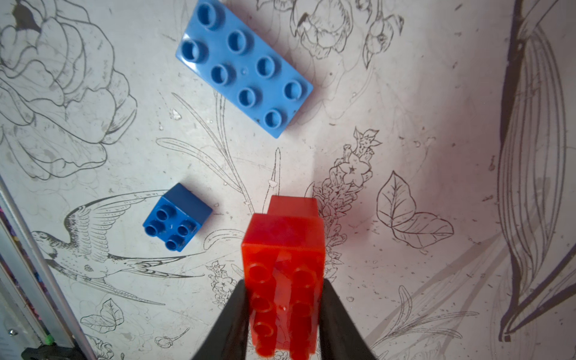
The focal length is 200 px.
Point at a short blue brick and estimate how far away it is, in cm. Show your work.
Position in the image: (225, 53)
Edge pixels: (219, 92), (262, 40)
Size in pixels = √((262 − 219)² + (92 − 40)²) = 67 px
Physical size ≈ 3.1 cm
Depth = focal length × physical size ÷ size in pixels = 200 × 3.1 ÷ 67 = 9.3 cm
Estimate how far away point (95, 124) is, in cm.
13.7
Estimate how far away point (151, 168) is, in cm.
14.6
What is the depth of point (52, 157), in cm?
15.0
